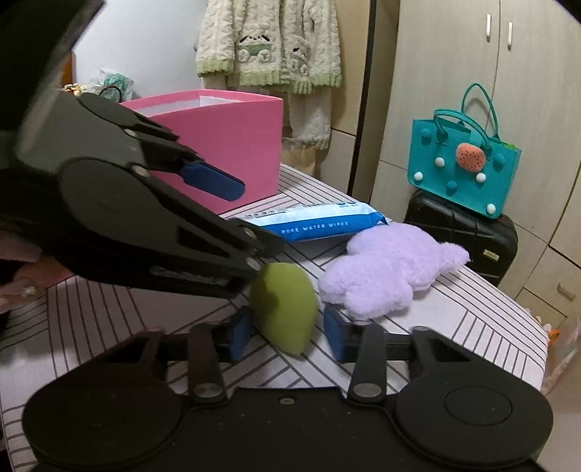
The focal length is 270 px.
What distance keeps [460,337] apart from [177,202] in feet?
0.630

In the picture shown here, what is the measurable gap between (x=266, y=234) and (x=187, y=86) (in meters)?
1.432

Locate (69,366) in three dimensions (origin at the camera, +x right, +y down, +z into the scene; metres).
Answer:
(-0.135, 0.072, 0.116)

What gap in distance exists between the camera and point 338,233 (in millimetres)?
197

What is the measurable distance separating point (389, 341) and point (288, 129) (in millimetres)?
1316

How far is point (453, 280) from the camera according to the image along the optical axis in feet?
0.670

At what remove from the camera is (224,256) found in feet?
0.324

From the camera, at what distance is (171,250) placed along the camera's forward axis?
0.247 feet

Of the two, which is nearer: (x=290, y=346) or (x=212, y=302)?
(x=290, y=346)

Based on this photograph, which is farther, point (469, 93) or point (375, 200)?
point (375, 200)

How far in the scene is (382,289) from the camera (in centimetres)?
15.5

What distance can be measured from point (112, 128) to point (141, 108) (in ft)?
0.916

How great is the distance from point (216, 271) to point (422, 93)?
0.894 m

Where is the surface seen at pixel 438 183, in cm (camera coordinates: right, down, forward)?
(40.3, -18.1, 62.3)

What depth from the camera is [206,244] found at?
94 millimetres

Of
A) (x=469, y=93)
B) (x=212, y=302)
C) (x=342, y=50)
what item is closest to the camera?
(x=212, y=302)

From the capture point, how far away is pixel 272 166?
0.273m

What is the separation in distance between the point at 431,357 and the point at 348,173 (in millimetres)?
1165

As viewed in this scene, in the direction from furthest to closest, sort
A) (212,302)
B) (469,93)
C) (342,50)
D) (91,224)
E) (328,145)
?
(328,145) → (342,50) → (469,93) → (212,302) → (91,224)

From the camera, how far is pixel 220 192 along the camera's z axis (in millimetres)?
189

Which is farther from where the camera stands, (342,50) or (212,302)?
(342,50)

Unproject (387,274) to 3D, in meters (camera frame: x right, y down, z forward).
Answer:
(0.063, 0.014, 0.160)

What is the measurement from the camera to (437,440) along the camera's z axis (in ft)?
0.128
